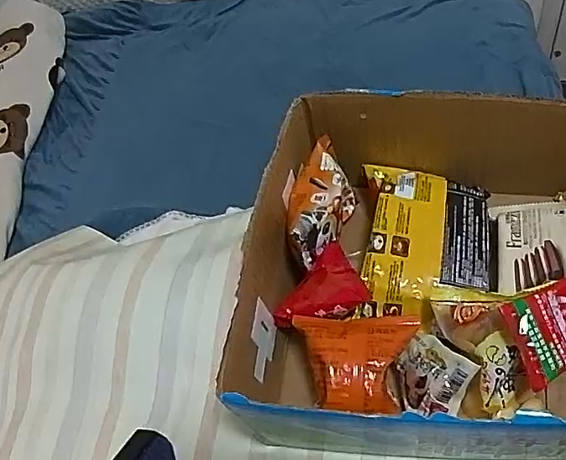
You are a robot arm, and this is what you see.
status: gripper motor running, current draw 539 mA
Pixel (454, 352) or the blue quilt @ (289, 82), farther from camera?

The blue quilt @ (289, 82)

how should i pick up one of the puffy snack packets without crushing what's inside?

pinch a sealed edge gently

With pixel (363, 373) as zero, what's the depth of pixel (144, 32)?

1.077 m

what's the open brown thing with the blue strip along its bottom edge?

a cardboard box

Tell me the distance between the camera and pixel (339, 198).

0.374 m

Determine the distance from the orange pack @ (352, 363) to the blue quilt @ (289, 82).

0.927 m

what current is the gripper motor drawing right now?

the gripper motor is drawing 539 mA.

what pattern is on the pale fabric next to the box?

vertical-ish stripes

